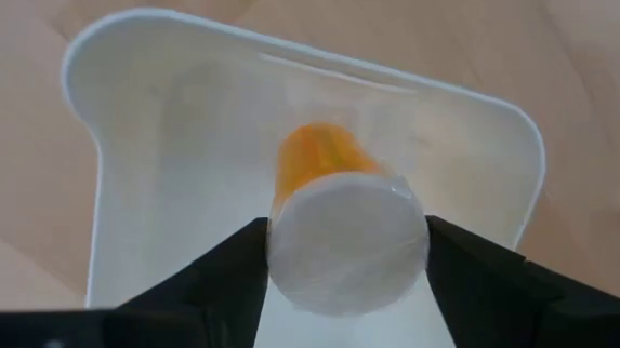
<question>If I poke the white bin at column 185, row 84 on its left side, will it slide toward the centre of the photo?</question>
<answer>yes</answer>
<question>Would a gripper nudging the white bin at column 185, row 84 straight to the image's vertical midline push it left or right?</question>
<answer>right</answer>
